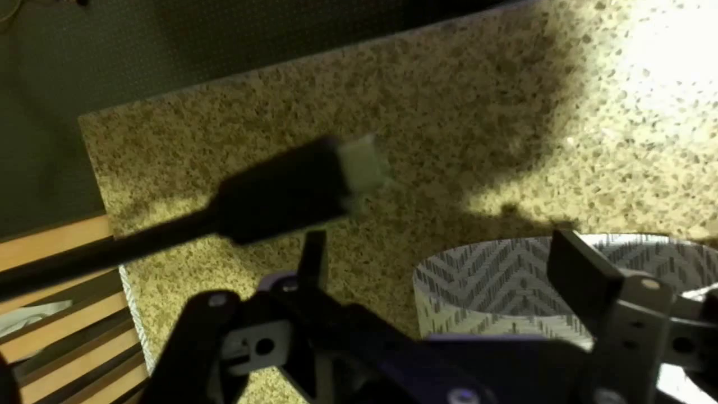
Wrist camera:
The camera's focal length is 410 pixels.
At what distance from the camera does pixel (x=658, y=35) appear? Estimated at 17.9 cm.
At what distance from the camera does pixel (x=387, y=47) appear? Estimated at 22.1 cm.
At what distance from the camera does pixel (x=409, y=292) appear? Estimated at 25.3 cm.
